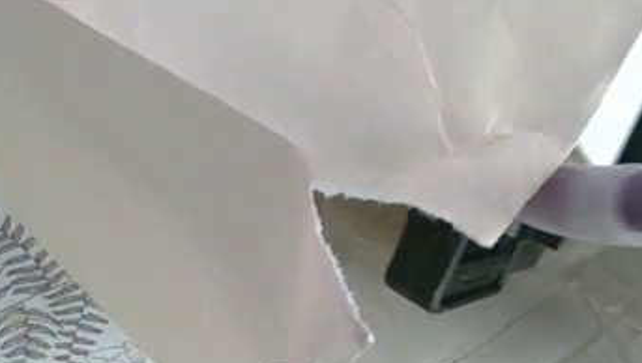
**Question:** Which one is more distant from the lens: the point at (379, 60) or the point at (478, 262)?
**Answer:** The point at (478, 262)

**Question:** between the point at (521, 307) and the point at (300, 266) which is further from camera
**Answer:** The point at (521, 307)

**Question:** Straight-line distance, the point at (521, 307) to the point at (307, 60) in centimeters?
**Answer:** 16.0 centimeters

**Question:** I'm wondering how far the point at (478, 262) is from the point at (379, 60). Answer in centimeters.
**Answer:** 9.8 centimeters

